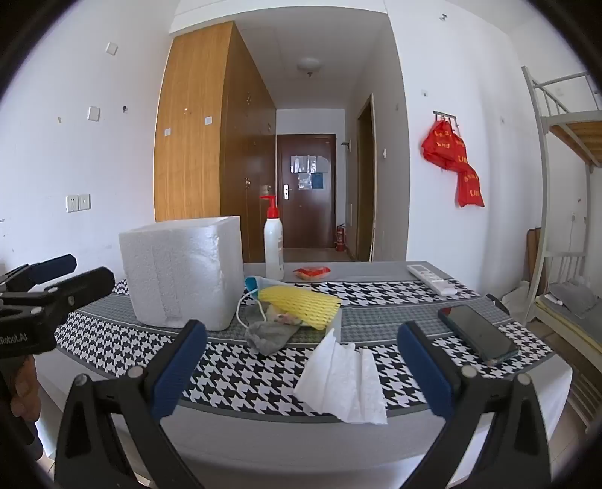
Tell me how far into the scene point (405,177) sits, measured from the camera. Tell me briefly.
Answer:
From the viewpoint of this photo, point (405,177) is 139.0 centimeters away.
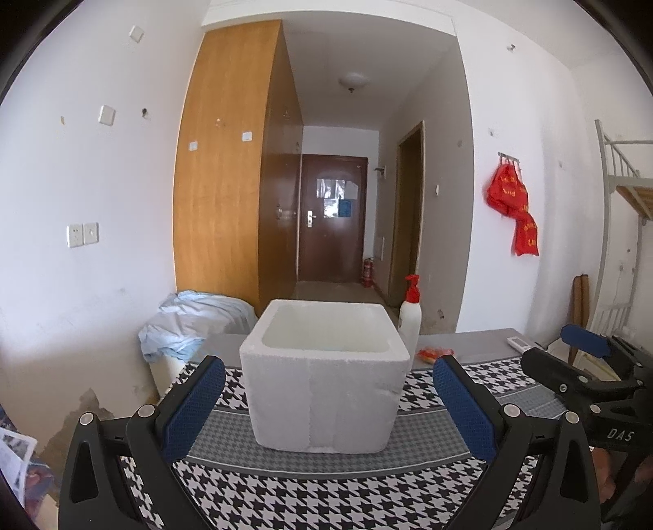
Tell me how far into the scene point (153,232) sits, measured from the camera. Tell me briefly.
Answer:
From the viewpoint of this photo, point (153,232) is 115.4 centimeters away.
